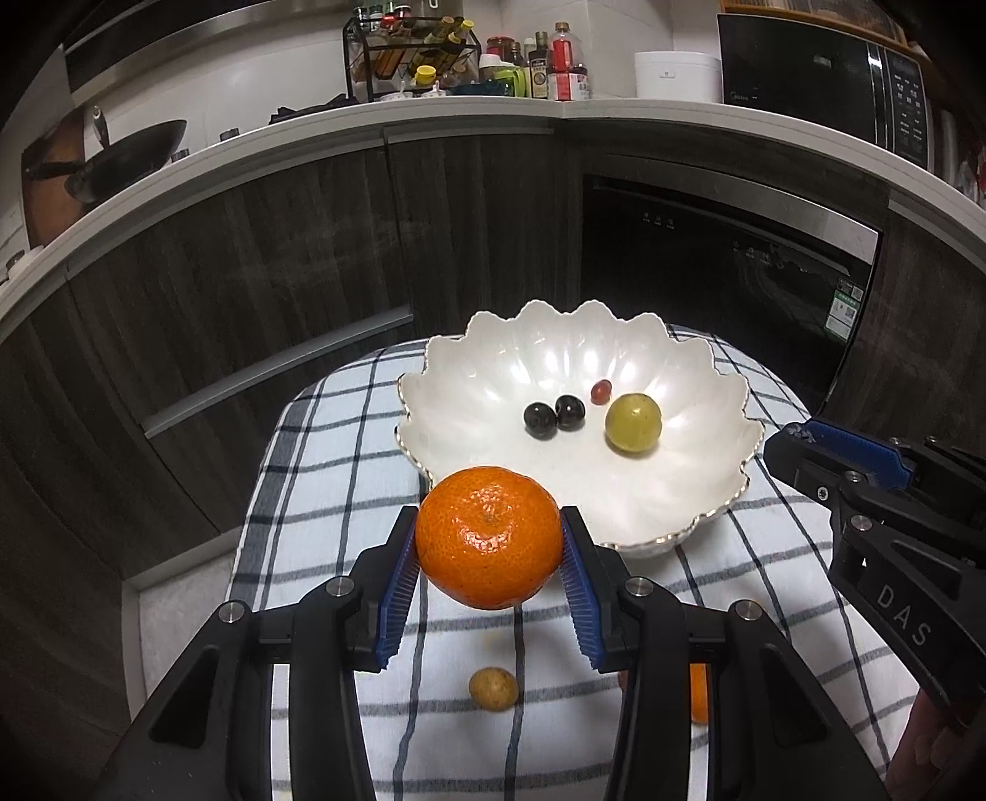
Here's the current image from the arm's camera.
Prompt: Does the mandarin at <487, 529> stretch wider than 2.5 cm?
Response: Yes.

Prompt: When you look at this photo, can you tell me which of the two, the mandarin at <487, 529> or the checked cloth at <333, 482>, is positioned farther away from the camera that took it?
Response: checked cloth

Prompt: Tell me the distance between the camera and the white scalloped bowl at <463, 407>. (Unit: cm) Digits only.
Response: 34.0

